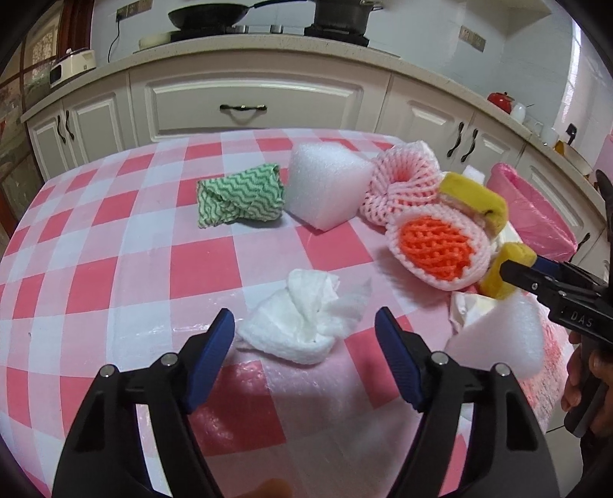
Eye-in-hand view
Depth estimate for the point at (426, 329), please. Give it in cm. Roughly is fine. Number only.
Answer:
17
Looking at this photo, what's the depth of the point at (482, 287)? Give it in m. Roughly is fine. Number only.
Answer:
0.19
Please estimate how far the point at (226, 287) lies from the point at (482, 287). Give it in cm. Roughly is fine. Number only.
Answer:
24
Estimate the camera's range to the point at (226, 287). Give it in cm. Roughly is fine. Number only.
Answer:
17
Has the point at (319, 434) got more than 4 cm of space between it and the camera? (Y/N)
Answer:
Y.
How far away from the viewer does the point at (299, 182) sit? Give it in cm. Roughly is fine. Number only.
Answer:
20
